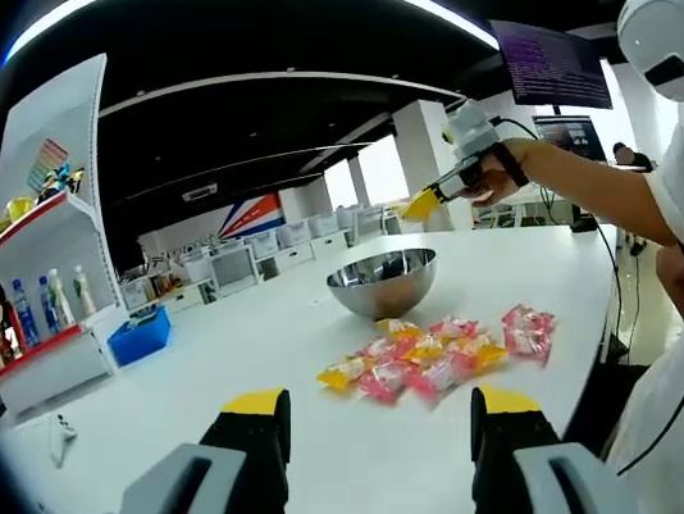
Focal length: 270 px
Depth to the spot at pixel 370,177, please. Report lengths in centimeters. It's roughly 551.6 cm from the lens.
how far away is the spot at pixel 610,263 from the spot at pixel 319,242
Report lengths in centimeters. approx 255.8 cm
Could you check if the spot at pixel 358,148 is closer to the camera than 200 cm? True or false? False.
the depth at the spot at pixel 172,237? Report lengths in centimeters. Its depth is about 574.5 cm.
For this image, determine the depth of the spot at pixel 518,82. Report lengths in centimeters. I'd say 63.7 cm.
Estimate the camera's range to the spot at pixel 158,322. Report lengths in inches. It's roughly 26.8 in from the lens.
